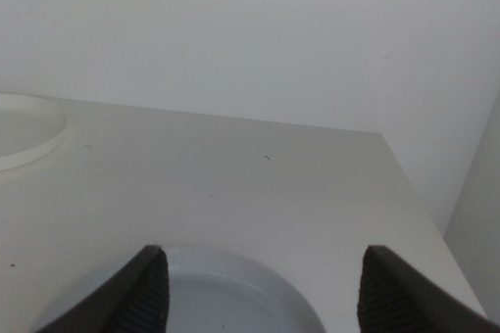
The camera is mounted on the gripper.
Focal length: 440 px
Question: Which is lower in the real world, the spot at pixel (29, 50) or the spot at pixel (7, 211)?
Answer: The spot at pixel (7, 211).

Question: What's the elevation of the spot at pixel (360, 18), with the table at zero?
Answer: 0.160 m.

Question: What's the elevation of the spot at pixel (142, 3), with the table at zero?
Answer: 0.145 m.

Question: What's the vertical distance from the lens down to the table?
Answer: 0.253 m.

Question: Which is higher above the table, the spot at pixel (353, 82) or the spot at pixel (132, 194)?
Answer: The spot at pixel (353, 82).

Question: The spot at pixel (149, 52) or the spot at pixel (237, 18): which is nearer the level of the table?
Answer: The spot at pixel (149, 52).

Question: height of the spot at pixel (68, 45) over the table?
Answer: 0.078 m.

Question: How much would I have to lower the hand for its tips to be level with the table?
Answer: 0.171 m.

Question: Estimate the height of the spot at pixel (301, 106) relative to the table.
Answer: 0.029 m.

